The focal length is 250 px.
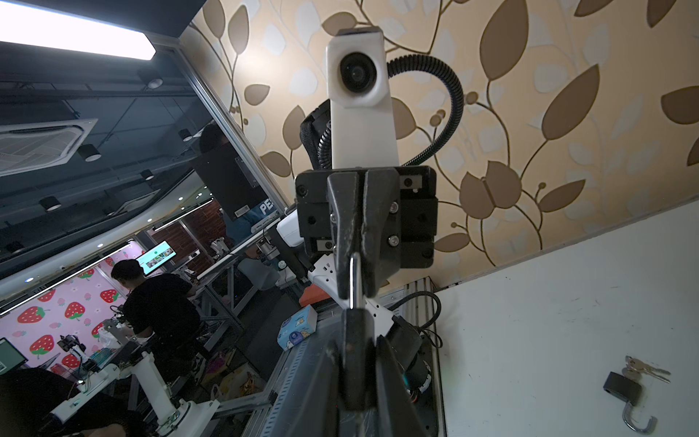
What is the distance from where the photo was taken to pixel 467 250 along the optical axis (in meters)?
0.740

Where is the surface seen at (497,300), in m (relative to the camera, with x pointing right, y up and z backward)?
(0.334, -0.198, -0.589)

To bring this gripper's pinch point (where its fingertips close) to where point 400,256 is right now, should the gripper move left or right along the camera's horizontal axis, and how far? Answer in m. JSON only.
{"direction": "right", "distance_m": 0.032}

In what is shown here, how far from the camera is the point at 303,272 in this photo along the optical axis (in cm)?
50.0

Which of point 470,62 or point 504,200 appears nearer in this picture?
point 470,62

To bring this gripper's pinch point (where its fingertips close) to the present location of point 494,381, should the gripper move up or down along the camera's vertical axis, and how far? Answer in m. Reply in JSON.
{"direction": "down", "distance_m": 0.243}

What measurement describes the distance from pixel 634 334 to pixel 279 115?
2.823ft

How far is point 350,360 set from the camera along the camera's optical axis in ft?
0.267

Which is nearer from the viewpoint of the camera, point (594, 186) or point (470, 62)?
point (470, 62)

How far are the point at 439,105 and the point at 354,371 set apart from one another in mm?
637

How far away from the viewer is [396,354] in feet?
1.524

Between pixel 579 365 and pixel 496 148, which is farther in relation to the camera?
pixel 496 148

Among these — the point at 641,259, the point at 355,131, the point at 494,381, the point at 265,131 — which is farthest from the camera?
the point at 265,131

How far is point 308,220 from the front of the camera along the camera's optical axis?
7.36 inches

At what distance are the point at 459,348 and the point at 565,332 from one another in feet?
0.647

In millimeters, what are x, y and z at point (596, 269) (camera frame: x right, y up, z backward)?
(502, -113, -517)

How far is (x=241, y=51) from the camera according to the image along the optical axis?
2.129 ft

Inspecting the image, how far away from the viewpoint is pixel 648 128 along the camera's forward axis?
545 mm

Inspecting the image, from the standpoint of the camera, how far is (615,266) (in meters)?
0.502

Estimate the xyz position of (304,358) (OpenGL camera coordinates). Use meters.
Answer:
(-0.177, -0.450, -0.803)

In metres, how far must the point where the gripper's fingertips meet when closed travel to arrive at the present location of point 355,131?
0.125

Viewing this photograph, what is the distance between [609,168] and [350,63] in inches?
29.74

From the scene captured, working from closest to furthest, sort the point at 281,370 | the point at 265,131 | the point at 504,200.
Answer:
the point at 504,200, the point at 265,131, the point at 281,370

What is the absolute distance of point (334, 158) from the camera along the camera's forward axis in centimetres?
18.0

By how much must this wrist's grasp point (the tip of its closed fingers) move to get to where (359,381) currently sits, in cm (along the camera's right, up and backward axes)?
(0.1, 0.0, 1.6)

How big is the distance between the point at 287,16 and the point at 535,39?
566 mm

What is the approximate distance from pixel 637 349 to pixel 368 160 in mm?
528
